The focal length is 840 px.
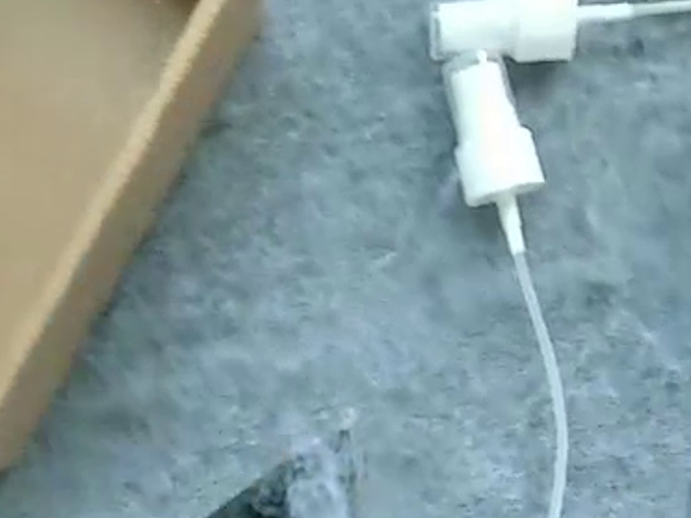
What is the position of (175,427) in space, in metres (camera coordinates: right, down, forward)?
(-0.050, 0.050, 0.248)

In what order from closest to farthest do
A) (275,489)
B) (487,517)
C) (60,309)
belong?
1. (275,489)
2. (60,309)
3. (487,517)

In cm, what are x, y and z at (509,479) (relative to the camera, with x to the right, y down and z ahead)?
(4.8, 6.5, 24.1)

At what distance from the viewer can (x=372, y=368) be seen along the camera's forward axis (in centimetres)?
24.7

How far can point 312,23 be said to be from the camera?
0.260 m

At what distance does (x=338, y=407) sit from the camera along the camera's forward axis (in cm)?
24.6

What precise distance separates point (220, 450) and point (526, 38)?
0.484ft

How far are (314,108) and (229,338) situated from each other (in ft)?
0.241

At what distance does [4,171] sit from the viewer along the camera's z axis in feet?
0.847

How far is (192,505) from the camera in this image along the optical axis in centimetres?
24.6

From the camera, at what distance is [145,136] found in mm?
213

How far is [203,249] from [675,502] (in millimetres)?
159

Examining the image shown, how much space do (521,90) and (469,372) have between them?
0.281 ft

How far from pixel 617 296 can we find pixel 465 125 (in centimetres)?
6.8

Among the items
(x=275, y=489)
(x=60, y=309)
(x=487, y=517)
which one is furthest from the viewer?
(x=487, y=517)

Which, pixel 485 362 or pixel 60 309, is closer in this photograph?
pixel 60 309

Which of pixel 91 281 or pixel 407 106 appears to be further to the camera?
pixel 407 106

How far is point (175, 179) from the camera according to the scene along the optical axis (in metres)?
0.256

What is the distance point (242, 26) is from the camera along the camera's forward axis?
241 mm

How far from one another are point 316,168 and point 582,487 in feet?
0.405

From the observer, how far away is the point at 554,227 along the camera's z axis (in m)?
0.248

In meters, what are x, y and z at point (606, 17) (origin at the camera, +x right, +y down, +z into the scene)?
(0.077, -0.071, 0.251)
